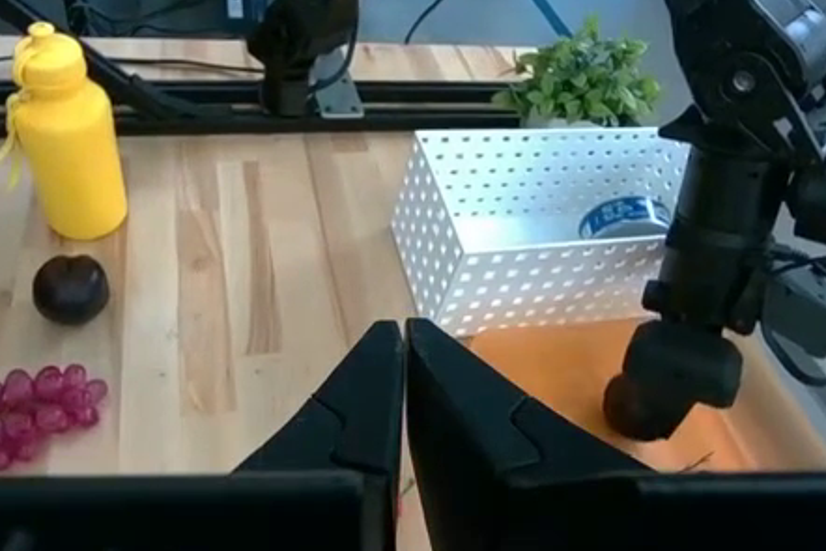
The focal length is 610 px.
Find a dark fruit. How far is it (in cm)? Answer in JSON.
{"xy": [70, 288], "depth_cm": 47.1}
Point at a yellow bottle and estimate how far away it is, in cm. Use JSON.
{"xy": [56, 113], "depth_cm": 45.8}
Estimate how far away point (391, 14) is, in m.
2.585
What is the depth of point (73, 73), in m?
0.450
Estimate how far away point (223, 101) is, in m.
0.710
